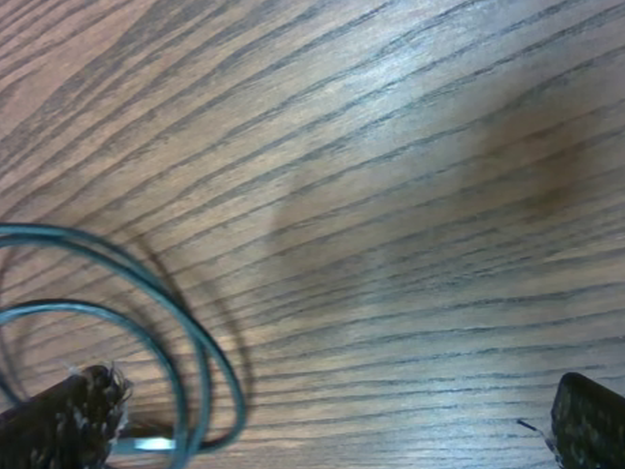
<question>does the camera sit more than 10 cm from the point at <14, 271>
(A) Yes (B) No</question>
<answer>A</answer>
<question>Checking: how far is the point at <60, 202> from my camera right now?
(A) 18.7 cm (B) 10.3 cm</question>
<answer>A</answer>
<question>Given the point at <373, 428> and the point at <452, 273>, return the one farther from the camera.
(A) the point at <452, 273> (B) the point at <373, 428></question>
<answer>B</answer>
<question>Which is farther from the spot the photo was taken from, the point at <174, 318> or the point at <297, 214>?
(A) the point at <297, 214> (B) the point at <174, 318></question>
<answer>B</answer>
<question>What is the Euclidean distance between the point at <501, 171> and the point at <373, 428>?
(A) 20.2 cm (B) 10.7 cm</question>
<answer>B</answer>
